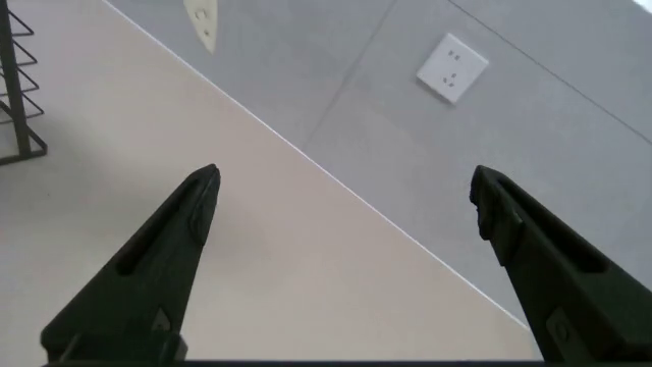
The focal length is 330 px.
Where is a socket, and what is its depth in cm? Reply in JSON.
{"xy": [453, 66], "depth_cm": 57.4}
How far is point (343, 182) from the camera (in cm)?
66.4
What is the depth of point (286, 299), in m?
0.427
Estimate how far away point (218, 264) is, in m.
0.413
